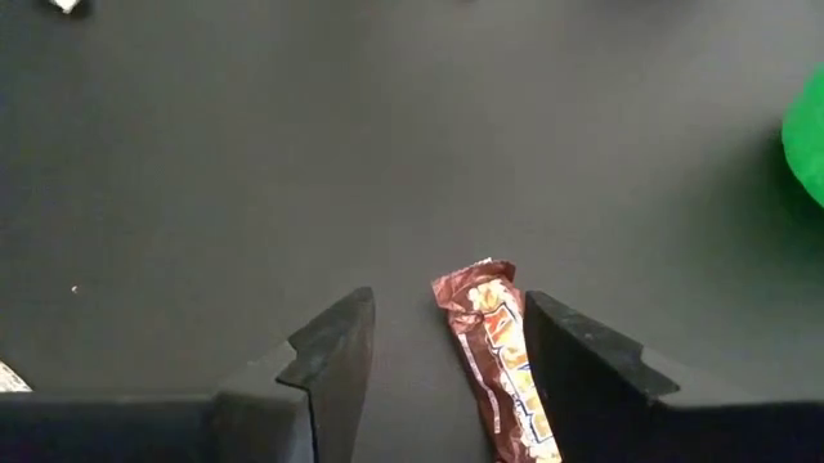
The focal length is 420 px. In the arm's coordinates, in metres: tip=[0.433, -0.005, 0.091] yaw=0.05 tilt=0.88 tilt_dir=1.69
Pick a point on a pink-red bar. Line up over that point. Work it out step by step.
Pink-red bar: pixel (506, 360)
Going straight down, the gripper lands at: (455, 376)
Offset right in the image: about 0.021 m
Offset up in the image: about 0.002 m
Image right, in the arm's axes = (cos(yaw), sin(yaw)) = (cos(0.05), sin(0.05)) = (0.999, 0.050)
Image up, in the arm's axes = (-sin(yaw), cos(yaw)) = (-0.050, 0.999)
Move = offset right * image right + offset up * image up = 0.021 * (0.999, 0.050) + 0.002 * (-0.050, 0.999) = (0.021, 0.003) m
Goal = tip + move = (0.433, -0.005) + (0.021, 0.003) = (0.454, -0.002) m
Distance to move = sqrt(0.021^2 + 0.003^2) = 0.021 m
Already lined up (within 0.02 m)? 0.021 >= 0.02, so no
